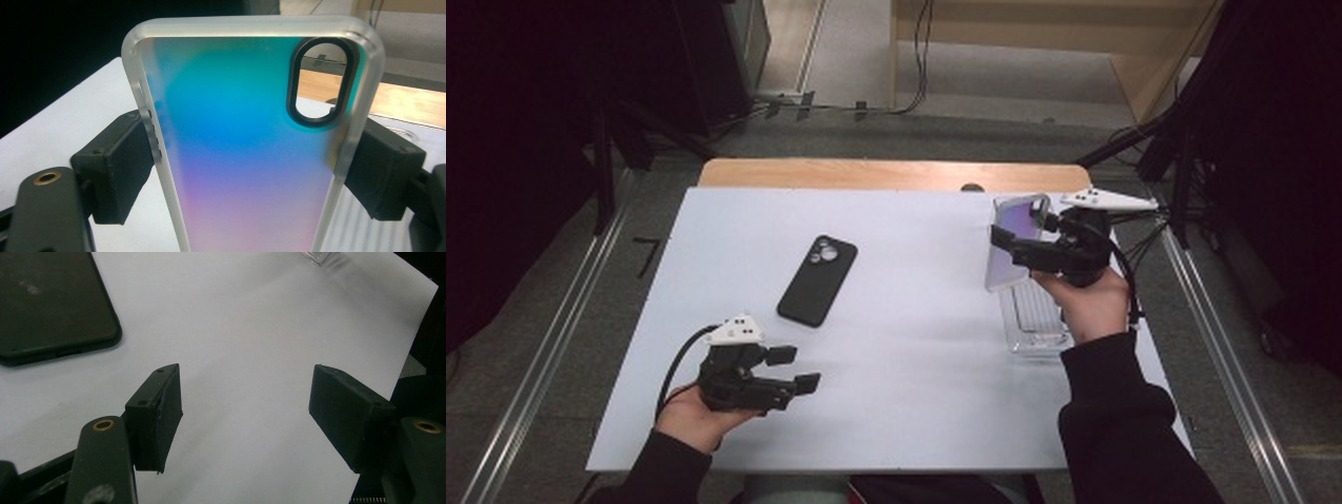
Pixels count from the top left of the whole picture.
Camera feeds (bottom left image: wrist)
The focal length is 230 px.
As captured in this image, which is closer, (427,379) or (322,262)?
(427,379)

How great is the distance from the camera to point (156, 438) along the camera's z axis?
0.073m

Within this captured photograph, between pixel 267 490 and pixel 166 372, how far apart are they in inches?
4.37

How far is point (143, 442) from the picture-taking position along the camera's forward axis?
0.240ft

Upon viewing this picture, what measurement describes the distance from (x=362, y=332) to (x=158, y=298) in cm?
24.1

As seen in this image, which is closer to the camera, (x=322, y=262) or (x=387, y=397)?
(x=387, y=397)

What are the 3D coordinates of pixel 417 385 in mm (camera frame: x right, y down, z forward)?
(230, 9, 266)

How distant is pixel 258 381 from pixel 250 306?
0.296 feet

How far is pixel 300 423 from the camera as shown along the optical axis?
18.6 centimetres

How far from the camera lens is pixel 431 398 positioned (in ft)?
0.822

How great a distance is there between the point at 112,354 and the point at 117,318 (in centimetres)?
2.9

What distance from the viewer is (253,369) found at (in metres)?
0.198

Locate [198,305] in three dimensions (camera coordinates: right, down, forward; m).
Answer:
(-0.022, -0.069, 0.216)

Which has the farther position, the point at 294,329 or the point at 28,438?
the point at 294,329

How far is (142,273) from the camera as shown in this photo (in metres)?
0.214

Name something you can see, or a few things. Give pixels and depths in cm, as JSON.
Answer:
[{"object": "black phone", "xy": [49, 303], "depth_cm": 15.9}]

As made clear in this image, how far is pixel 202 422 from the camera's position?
0.530 feet

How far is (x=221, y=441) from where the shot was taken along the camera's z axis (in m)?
0.159
